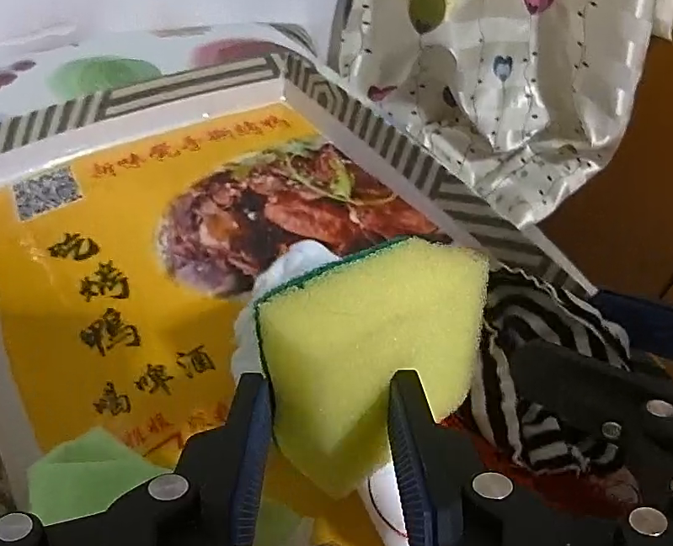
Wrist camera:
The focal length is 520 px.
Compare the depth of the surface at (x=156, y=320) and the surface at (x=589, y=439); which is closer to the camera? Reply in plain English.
Of the surface at (x=156, y=320) and the surface at (x=589, y=439), nearest the camera position is the surface at (x=589, y=439).
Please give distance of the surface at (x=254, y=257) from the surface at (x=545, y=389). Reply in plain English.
The estimated distance from the surface at (x=545, y=389) to the surface at (x=254, y=257) is 14.4 cm.
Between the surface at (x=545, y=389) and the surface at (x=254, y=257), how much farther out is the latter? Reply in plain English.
In this image, the surface at (x=254, y=257) is behind the surface at (x=545, y=389) by roughly 10.1 cm.
